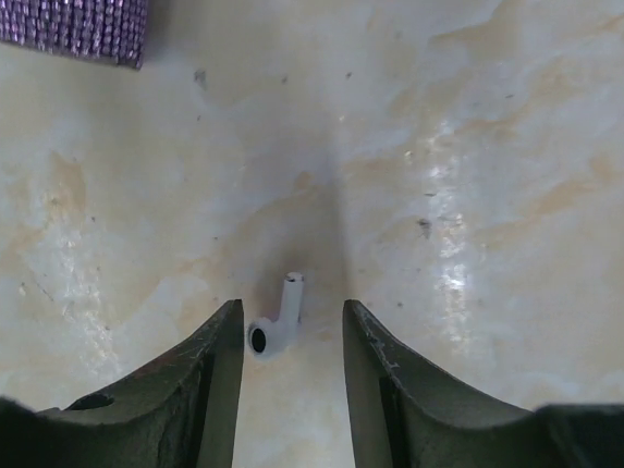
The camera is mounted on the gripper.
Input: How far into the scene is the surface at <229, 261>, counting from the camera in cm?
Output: ~15.8 centimeters
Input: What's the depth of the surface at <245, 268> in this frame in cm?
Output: ~15.9 centimeters
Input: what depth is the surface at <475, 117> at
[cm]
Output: ~14.6 centimeters
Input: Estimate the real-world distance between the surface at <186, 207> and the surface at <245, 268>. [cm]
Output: ~2.8 centimeters
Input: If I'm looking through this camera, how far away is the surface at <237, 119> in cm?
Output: ~14.7 centimeters
